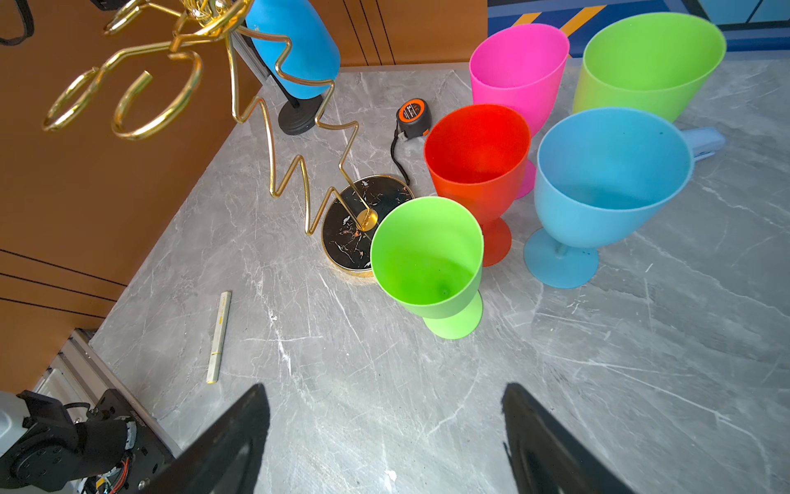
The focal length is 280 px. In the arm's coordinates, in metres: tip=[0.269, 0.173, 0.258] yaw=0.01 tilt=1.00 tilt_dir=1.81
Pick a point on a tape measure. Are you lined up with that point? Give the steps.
Tape measure: pixel (412, 115)
Where the gripper would land if it went straight down: (463, 402)
Error right in the picture ~ -0.029 m
Error up in the picture ~ 0.384 m
Picture right, in the arm's axes = (cos(yaw), sin(yaw)) = (cos(0.01), sin(0.01)) = (1.000, 0.010)
Picture up, in the arm's axes = (-sin(yaw), cos(yaw)) = (-0.010, 1.000)
Move = error right * picture right + error up * picture up = -0.029 * (1.000, 0.010) + 0.384 * (-0.010, 1.000) = (-0.033, 0.384) m
New position = tip + move = (0.269, 0.173) + (-0.033, 0.384) = (0.236, 0.557) m
Length of the move = sqrt((-0.033)**2 + 0.384**2) = 0.385 m
Lined up (within 0.02 m)? 0.385 >= 0.02, so no
